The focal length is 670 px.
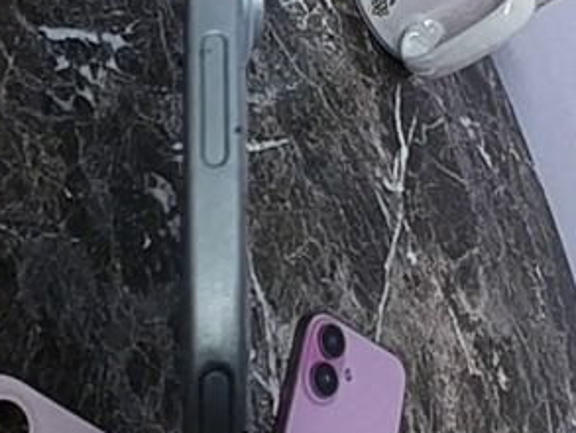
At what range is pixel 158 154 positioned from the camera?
26.3 cm

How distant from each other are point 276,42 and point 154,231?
13.6cm

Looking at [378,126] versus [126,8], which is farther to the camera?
[378,126]

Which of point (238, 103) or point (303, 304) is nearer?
point (238, 103)

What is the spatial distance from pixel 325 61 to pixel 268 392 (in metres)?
0.185

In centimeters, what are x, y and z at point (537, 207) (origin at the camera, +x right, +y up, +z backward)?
(19.9, 0.6, -51.2)

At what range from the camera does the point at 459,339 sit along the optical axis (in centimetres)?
37.6

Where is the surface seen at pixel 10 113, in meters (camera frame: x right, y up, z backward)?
(-0.097, 0.036, -0.222)

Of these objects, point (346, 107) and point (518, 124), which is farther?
point (518, 124)

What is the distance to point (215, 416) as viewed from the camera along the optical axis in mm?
70

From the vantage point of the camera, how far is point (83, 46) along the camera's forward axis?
0.830ft

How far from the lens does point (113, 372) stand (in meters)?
0.221

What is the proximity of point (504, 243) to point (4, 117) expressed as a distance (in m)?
0.344

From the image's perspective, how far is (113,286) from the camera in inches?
9.13

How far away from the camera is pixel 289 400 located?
0.266 metres

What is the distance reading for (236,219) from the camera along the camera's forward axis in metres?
0.075

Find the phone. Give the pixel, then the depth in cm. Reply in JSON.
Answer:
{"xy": [217, 176], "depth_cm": 7.6}
